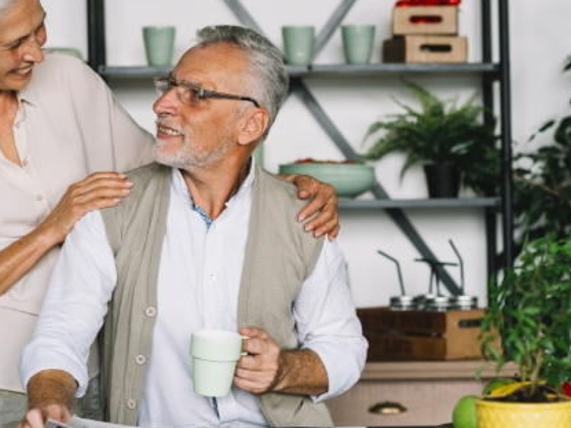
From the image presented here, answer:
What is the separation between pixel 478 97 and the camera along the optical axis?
152 inches

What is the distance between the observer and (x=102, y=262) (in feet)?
6.91

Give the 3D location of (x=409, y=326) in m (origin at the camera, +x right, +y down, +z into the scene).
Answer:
(0.31, 0.28, 3.43)

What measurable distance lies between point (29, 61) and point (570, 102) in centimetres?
192

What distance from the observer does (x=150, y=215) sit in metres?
2.14

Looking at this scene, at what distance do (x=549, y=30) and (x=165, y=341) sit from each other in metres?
2.13

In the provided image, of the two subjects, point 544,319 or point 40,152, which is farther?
point 40,152

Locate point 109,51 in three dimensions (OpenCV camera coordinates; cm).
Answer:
(-49, -45, 386)

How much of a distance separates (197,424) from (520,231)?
184 centimetres

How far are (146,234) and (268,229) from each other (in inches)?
7.5

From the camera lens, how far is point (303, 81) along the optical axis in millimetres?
3863

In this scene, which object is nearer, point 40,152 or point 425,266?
point 40,152

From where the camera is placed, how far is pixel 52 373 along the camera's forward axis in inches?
75.5

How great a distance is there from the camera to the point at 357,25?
142 inches

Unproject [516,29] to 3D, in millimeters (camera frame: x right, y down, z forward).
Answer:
(659, -526, 3909)

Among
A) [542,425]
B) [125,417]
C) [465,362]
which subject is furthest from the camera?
[465,362]

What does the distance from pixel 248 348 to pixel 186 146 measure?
1.19 ft

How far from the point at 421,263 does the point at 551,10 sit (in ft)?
2.66

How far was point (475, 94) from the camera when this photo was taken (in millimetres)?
3850

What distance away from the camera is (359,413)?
3.35 meters

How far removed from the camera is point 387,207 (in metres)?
3.54

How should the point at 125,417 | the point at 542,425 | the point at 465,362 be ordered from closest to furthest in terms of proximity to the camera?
the point at 542,425, the point at 125,417, the point at 465,362
